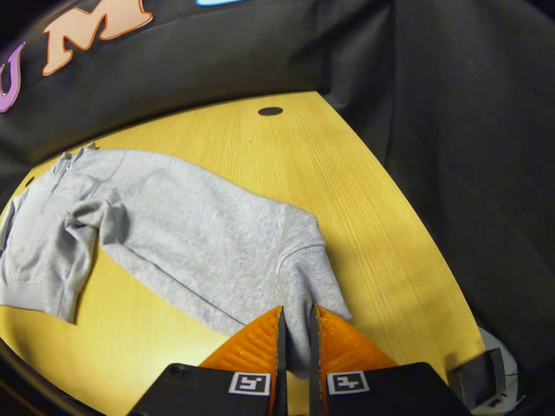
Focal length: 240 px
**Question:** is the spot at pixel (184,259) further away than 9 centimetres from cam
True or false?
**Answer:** True

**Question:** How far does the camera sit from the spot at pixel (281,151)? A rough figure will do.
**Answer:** It's 35 centimetres away.

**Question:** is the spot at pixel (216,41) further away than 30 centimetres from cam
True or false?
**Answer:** True

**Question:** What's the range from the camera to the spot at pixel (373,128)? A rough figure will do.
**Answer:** 65 centimetres or so.

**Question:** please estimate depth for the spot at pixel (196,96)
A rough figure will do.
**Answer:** Around 53 centimetres.

